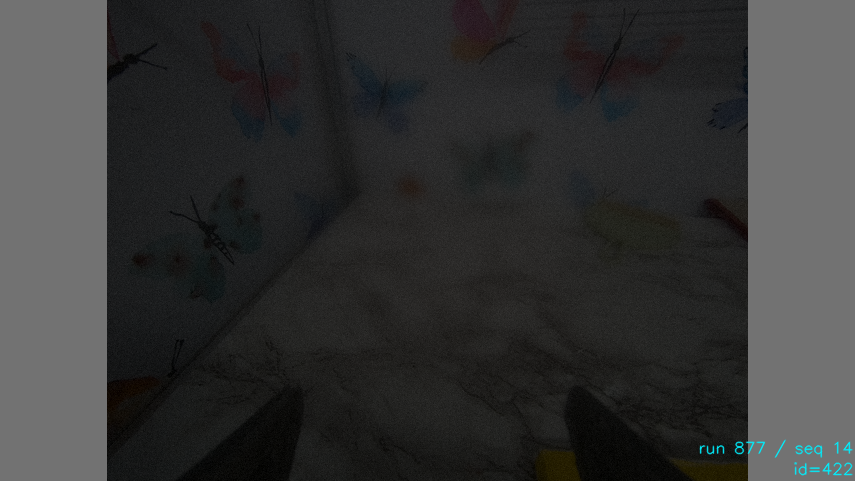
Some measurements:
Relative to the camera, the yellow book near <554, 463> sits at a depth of 16 cm.
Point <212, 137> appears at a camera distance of 30 cm.
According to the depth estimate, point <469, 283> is 31 cm from the camera.
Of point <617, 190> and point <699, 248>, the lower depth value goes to point <699, 248>.
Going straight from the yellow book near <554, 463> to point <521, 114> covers 43 cm.
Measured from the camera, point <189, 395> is 21 cm away.
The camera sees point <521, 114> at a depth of 44 cm.
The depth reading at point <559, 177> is 47 cm.
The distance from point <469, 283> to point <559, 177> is 28 cm.
